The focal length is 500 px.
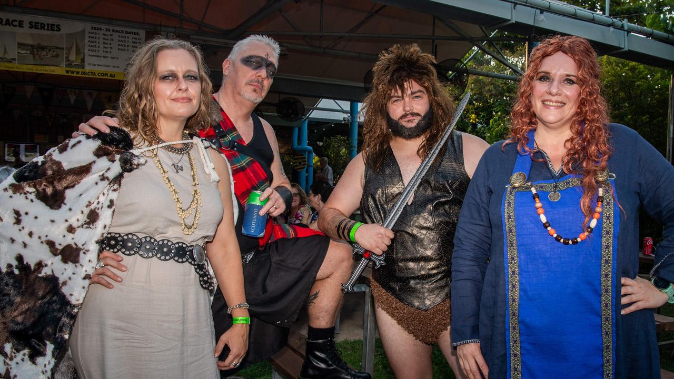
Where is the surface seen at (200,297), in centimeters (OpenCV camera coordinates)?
(-55, 44, 201)

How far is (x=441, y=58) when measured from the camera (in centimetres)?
991

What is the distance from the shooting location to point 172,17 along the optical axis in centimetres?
754

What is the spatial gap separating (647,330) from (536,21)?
532cm

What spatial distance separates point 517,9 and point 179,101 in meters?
5.22

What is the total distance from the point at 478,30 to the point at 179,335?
8.71 meters

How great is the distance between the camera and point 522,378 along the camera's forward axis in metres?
1.82

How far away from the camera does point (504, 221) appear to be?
1.87 m

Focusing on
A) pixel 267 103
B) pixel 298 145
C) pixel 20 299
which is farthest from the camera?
pixel 298 145

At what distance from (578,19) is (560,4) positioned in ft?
1.61

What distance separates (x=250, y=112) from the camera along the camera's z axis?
294cm

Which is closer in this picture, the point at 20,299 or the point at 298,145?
the point at 20,299

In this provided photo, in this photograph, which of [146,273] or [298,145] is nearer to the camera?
[146,273]

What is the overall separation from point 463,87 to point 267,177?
5.94 m

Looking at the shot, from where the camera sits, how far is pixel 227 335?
83.4 inches

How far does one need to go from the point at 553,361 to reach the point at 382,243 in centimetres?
86

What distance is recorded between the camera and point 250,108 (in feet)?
9.49

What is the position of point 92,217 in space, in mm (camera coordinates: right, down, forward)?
(-885, 102, 1804)

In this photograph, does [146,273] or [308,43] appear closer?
[146,273]

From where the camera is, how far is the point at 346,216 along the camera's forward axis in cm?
271

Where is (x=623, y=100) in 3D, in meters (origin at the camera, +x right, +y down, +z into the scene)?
(5.69, -1.76, 9.91)

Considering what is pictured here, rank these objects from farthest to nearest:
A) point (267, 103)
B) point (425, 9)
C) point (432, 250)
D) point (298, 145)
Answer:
point (298, 145) > point (267, 103) > point (425, 9) > point (432, 250)

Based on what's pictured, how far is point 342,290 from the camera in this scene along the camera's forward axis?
8.79 feet
